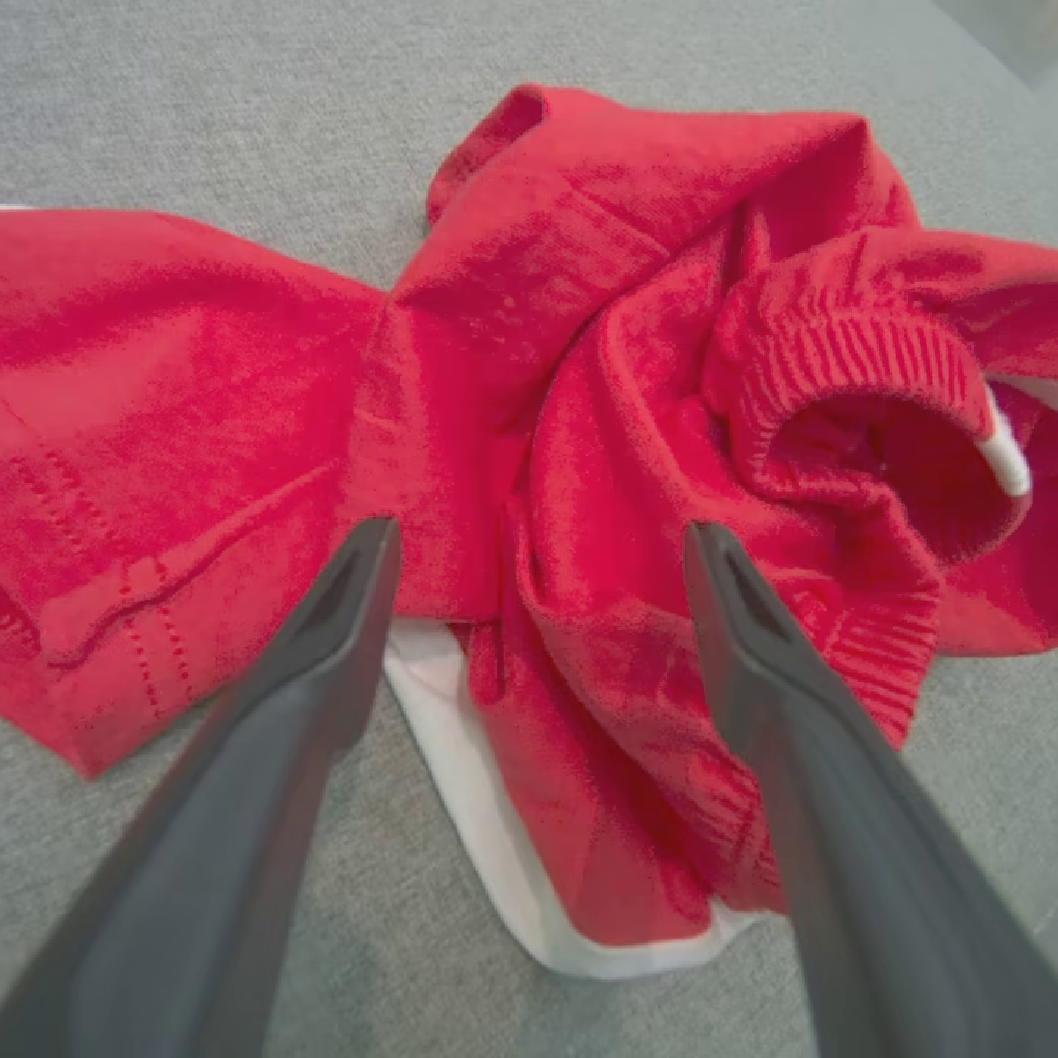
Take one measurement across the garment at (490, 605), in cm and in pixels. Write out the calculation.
Physical size ~ 13.4 cm
Edges: (418, 253), (566, 970)
Size in pixels = sqrt((566 - 418)**2 + (970 - 253)**2) = 732 px
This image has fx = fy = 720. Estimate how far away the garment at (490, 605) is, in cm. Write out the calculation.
Distance from the camera = focal length * physical size / size in pixels = 720 * 13.4 / 732 = 13.2 cm
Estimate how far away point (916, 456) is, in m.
0.13
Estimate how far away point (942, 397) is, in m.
0.12
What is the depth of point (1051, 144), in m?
0.40
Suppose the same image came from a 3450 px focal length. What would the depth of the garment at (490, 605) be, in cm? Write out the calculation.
Distance from the camera = focal length * physical size / size in pixels = 3450 * 13.4 / 732 = 63.2 cm
